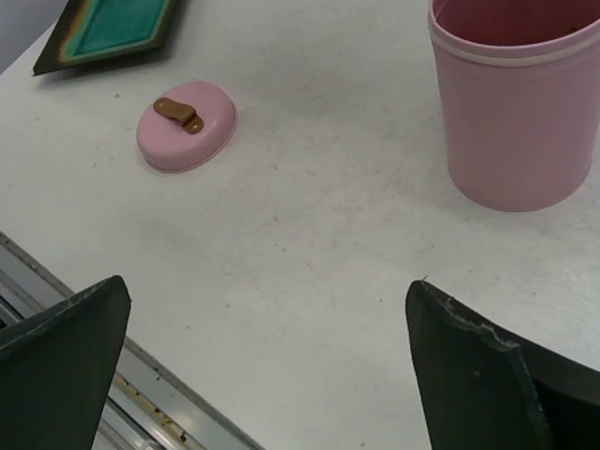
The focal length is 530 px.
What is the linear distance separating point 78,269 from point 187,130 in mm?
174

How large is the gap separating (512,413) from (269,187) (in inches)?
16.16

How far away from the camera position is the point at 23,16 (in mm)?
803

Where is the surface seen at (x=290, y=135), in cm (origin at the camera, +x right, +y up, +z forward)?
(-0.9, 8.7, 51.1)

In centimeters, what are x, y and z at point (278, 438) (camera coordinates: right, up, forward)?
(-1.5, -14.9, 36.1)

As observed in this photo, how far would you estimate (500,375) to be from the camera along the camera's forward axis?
0.289 feet

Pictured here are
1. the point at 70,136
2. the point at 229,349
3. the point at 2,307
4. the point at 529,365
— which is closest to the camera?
the point at 529,365

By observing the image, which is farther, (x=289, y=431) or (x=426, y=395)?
(x=289, y=431)

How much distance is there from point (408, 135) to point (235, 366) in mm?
246

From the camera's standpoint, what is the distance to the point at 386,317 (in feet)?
1.26

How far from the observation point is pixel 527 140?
331 millimetres

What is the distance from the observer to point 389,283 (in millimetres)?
398

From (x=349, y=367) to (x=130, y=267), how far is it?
0.23 meters

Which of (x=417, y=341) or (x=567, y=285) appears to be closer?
(x=417, y=341)

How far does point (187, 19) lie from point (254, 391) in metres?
0.50

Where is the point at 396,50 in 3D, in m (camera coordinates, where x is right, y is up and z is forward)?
(0.096, 0.175, 0.528)

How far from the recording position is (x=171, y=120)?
0.54 meters

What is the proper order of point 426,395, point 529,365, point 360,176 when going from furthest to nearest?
point 360,176
point 426,395
point 529,365

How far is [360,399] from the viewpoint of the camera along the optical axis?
14.13 inches

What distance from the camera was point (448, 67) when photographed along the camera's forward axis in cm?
31.8

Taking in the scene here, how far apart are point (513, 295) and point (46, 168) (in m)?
0.52

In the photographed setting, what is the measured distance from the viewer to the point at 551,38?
14.05 inches

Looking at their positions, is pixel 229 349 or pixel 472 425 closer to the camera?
pixel 472 425
